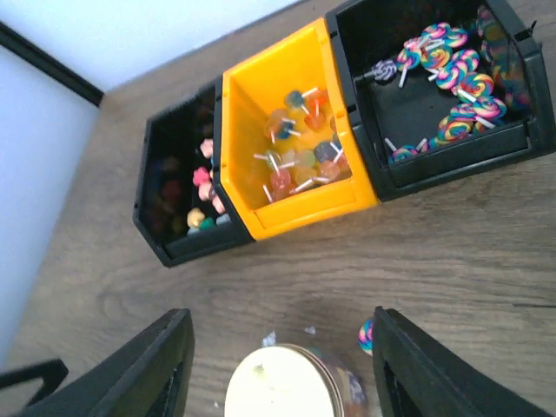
1. Must the end effector translate rightward to align with the glossy yellow plastic bin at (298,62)?
Yes
2. From where the fingers are now, what move reaches the lid at (276,382)? Give all three directions.
Left: 0.002 m / down: 0.125 m / forward: 0.080 m
3. What distance along the pointing axis separates the jaws from the glossy yellow plastic bin?
0.311 m
